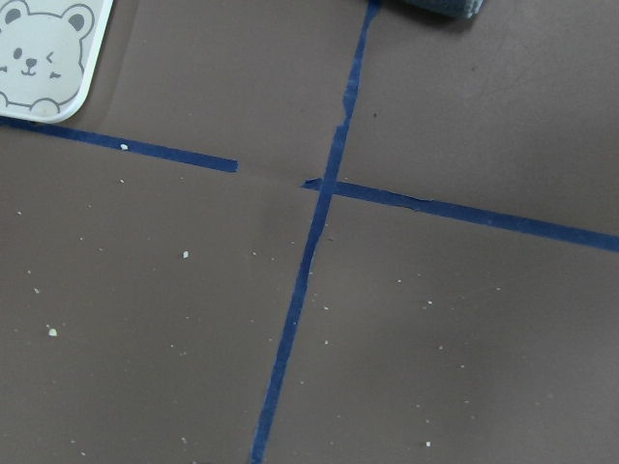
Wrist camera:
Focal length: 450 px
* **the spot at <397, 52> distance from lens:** 13 in.
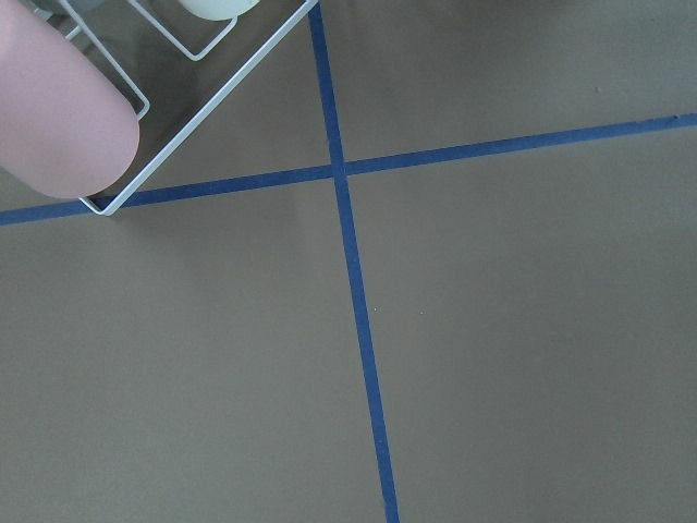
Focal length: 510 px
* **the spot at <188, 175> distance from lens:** 15 in.
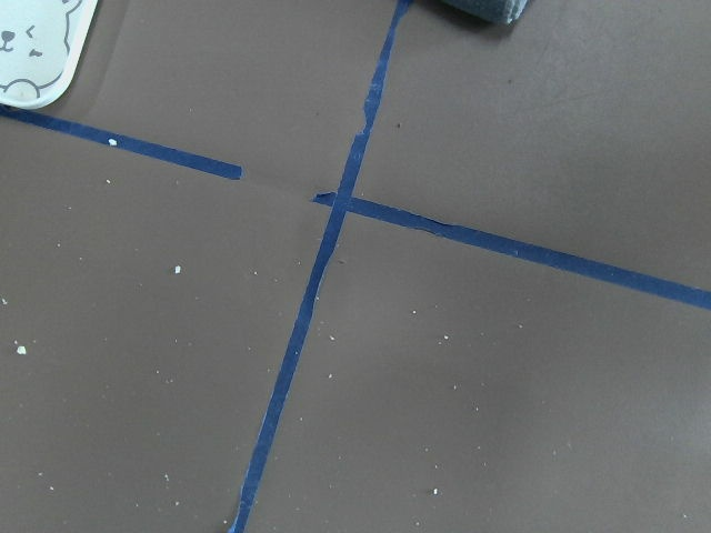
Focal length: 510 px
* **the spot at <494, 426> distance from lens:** 12 in.
